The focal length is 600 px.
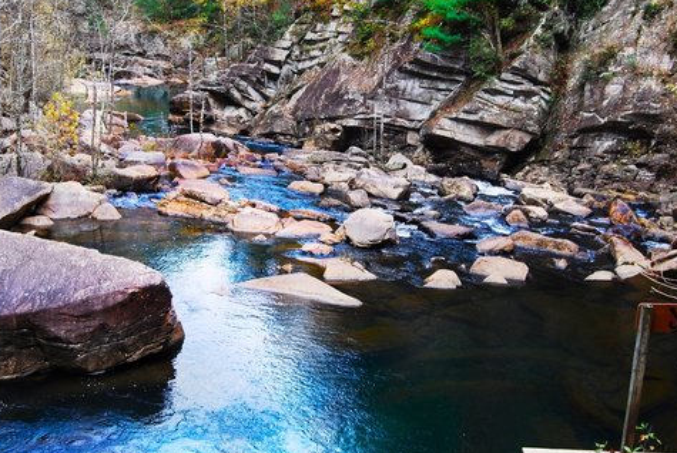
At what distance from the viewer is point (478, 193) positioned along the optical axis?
21.1m

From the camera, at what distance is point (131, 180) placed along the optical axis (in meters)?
18.1

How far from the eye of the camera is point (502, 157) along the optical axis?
928 inches

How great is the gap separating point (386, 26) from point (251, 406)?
22057 mm

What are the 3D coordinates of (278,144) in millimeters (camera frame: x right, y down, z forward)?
(-2849, -3860, 28104)

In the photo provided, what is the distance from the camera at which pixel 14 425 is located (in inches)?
282

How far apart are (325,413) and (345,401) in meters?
0.46

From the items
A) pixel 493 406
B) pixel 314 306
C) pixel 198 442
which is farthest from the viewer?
pixel 314 306

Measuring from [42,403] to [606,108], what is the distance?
20.3m

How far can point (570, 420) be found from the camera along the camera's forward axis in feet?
29.3

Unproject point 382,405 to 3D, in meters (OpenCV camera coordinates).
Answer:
(0.60, 2.54, 8.91)

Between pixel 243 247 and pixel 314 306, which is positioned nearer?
pixel 314 306

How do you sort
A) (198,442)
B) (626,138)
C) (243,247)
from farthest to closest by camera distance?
(626,138)
(243,247)
(198,442)

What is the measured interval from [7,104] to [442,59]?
16.5m

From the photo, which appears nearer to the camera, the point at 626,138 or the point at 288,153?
the point at 626,138

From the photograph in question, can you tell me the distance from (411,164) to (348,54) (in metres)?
6.78

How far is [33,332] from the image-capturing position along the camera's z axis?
793 cm

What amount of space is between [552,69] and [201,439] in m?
20.9

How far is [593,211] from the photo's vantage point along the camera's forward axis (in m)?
19.5

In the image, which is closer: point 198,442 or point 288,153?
point 198,442

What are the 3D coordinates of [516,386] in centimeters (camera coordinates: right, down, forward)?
(269, 244, 979)

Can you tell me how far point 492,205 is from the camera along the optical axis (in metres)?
19.5

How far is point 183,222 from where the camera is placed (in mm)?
15946
